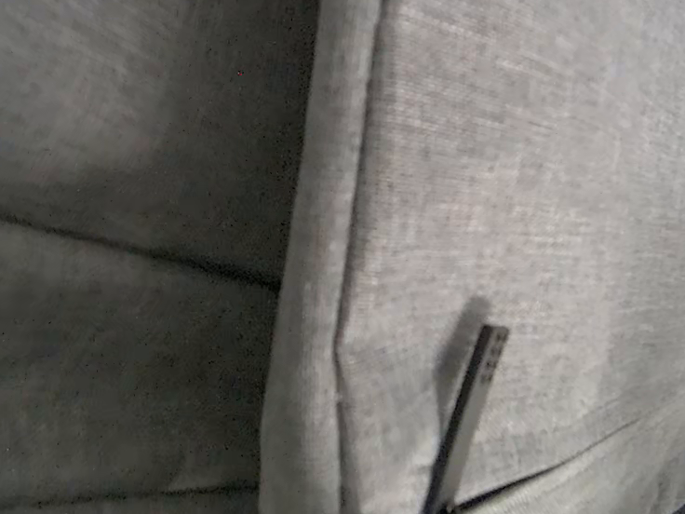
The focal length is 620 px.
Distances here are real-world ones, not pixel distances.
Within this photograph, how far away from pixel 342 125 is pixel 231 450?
0.06 m

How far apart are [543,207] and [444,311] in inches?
1.09

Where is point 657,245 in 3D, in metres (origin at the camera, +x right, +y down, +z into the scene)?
(0.078, -0.003, 0.159)

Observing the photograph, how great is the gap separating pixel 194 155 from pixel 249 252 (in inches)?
0.74

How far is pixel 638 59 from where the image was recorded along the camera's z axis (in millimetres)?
129

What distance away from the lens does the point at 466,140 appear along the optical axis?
9.3 cm

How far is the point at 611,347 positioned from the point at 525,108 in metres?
0.08

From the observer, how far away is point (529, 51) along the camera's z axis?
97 millimetres

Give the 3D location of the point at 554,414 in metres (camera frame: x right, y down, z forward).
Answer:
(0.046, 0.032, 0.139)

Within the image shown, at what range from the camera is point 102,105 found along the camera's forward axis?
7.5 cm

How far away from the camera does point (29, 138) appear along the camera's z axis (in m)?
0.07

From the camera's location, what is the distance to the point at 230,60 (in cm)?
8.6

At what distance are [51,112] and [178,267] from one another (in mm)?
29

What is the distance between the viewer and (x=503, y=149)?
100mm

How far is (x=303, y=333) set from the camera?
0.274ft

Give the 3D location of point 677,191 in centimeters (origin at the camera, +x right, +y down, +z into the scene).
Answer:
(8.5, -1.6, 16.1)

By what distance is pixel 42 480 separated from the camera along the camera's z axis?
0.09 meters
